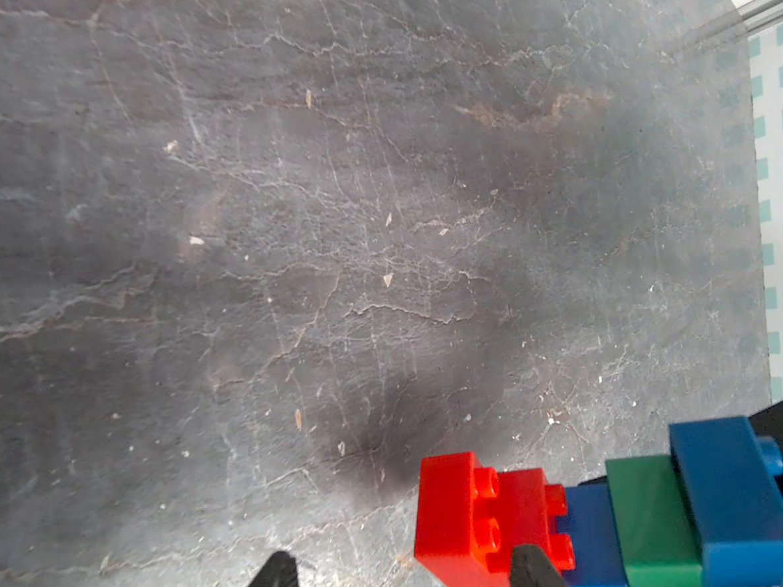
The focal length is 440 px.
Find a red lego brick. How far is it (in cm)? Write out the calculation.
Location: (486, 511)
Opposite edges: (417, 520), (553, 520)
Size in the image = 553 - 417 = 136 px
True size ≈ 4.4 cm
Distance = focal length * true size / size in the image = 440 * 4.4 / 136 = 14.2 cm
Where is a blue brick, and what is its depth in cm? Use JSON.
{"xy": [597, 577], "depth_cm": 14.0}
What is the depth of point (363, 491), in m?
0.176
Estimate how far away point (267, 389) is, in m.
0.154
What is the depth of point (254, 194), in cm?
15.6
